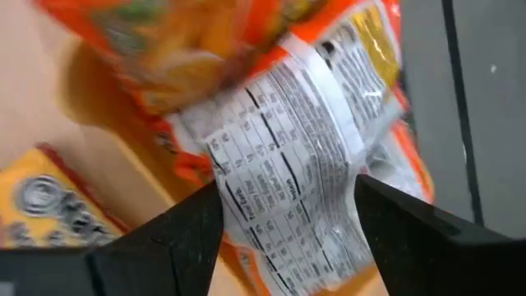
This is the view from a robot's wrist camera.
Relative move from jaws to the red-and-yellow Roast Beef Maruchan packet at <53, 216>? (Unit: metres) Roughly is fine.
Answer:
0.13 m to the left, 0.03 m down, 0.03 m forward
